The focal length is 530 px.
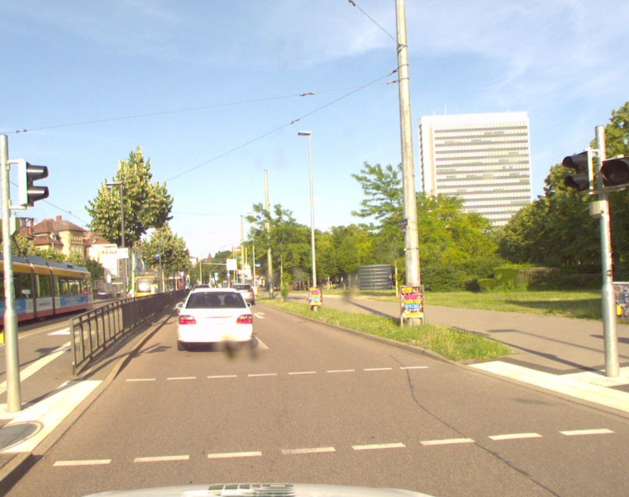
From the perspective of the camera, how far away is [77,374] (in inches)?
335

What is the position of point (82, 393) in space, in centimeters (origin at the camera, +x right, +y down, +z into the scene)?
(-338, 207, 712)

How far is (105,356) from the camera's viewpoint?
1012 centimetres

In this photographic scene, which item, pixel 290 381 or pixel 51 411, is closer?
pixel 51 411

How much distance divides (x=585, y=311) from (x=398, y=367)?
34.4 ft

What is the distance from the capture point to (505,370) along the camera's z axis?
881 cm

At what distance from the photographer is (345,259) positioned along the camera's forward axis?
7587 cm

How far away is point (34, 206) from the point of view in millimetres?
6519

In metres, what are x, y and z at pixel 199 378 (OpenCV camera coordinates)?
(-1.95, 2.13, 8.46)

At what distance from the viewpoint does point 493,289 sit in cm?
3684

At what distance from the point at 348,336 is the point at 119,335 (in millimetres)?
6408

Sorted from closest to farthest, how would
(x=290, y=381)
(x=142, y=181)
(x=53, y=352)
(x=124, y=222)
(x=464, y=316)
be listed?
1. (x=290, y=381)
2. (x=53, y=352)
3. (x=124, y=222)
4. (x=464, y=316)
5. (x=142, y=181)

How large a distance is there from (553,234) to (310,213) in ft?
141

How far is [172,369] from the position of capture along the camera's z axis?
9.49 meters

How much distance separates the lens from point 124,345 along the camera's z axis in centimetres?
1192

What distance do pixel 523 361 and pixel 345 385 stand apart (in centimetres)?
347

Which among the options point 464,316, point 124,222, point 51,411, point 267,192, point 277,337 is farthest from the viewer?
point 267,192

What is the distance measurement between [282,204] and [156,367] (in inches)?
1144

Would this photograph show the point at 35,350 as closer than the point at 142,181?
Yes

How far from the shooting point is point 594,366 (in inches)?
338

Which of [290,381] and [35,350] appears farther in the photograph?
[35,350]

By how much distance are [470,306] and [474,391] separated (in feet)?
50.7

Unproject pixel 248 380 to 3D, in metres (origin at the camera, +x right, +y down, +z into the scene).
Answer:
(-1.11, 2.11, 8.36)
